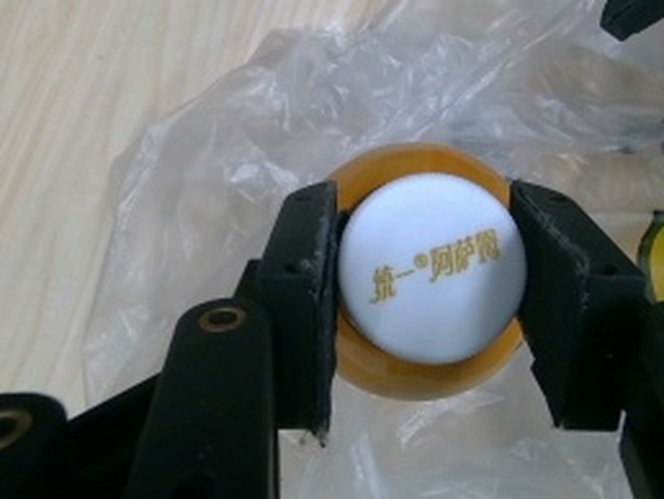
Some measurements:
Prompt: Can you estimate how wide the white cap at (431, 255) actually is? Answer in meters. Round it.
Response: 0.03 m

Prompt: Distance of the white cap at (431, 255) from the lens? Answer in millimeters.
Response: 91 mm

